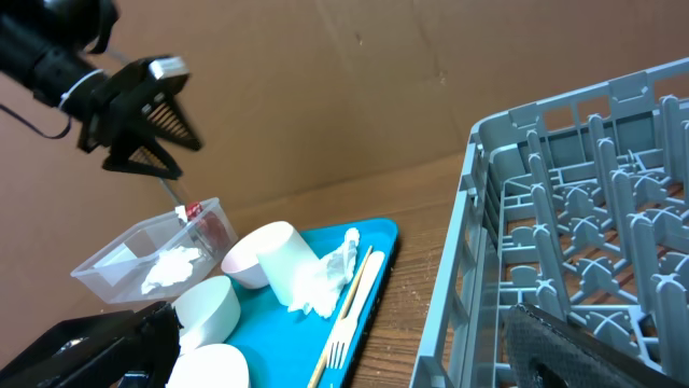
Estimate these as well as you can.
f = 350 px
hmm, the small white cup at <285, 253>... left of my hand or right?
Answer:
left
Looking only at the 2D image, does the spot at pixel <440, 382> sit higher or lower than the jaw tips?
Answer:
lower
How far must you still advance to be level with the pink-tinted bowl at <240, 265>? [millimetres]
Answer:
approx. 341 mm
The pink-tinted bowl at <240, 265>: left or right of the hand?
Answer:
left
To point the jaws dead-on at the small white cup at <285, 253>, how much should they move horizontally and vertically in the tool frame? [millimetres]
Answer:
69 mm to the left and 171 mm down
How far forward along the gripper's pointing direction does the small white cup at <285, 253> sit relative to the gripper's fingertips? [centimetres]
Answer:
approx. 28.1 cm
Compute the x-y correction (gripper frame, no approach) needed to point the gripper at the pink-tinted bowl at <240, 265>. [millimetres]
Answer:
148 mm to the left and 233 mm down
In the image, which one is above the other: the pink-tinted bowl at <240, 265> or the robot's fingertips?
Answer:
the pink-tinted bowl at <240, 265>
